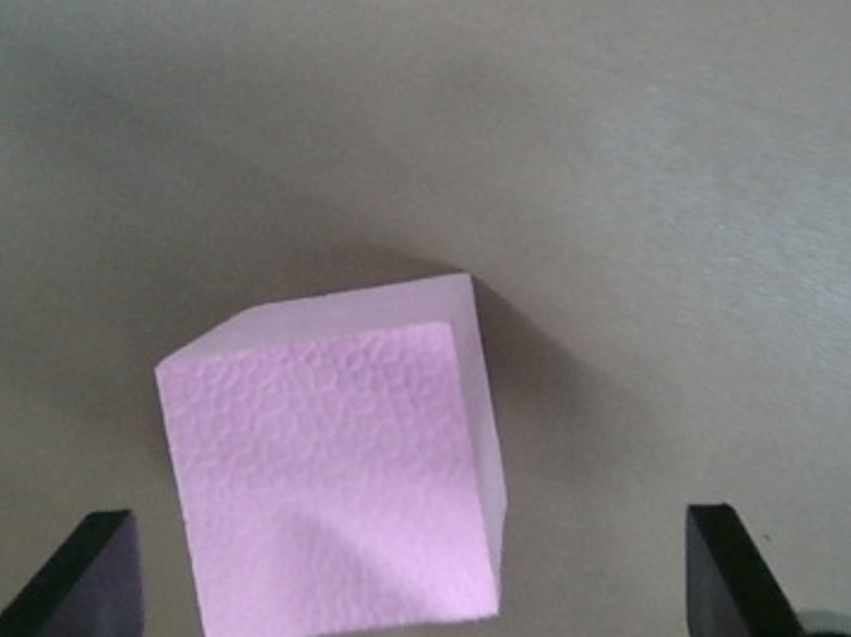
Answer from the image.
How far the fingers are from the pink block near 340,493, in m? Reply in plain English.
Straight-line range from the fingertips to the pink block near 340,493: 0.017 meters.
